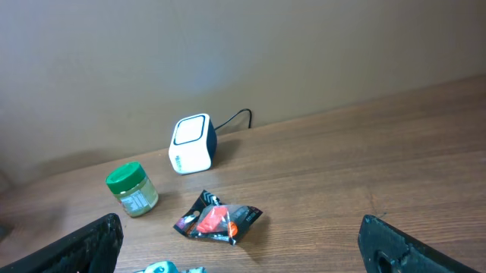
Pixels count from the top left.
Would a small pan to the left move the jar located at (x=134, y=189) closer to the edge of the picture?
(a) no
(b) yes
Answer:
(a)
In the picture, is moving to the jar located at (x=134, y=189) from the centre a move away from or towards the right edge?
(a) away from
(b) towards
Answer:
(a)
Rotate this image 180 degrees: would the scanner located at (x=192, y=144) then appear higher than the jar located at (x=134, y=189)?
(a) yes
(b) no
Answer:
(b)
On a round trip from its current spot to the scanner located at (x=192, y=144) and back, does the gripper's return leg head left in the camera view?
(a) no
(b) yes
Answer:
(a)
